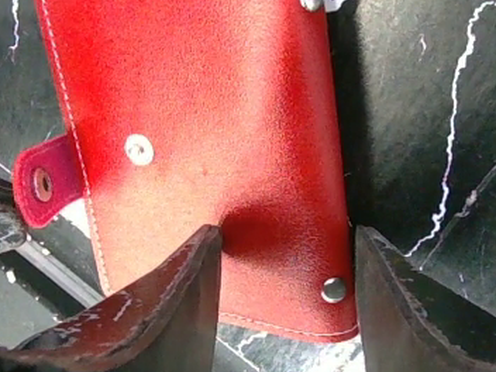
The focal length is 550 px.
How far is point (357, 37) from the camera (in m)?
0.14
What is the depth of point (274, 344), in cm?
17.8
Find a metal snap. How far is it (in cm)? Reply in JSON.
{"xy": [41, 178], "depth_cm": 14.8}
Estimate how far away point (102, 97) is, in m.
0.15
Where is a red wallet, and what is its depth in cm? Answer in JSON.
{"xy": [188, 38], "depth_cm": 13.4}
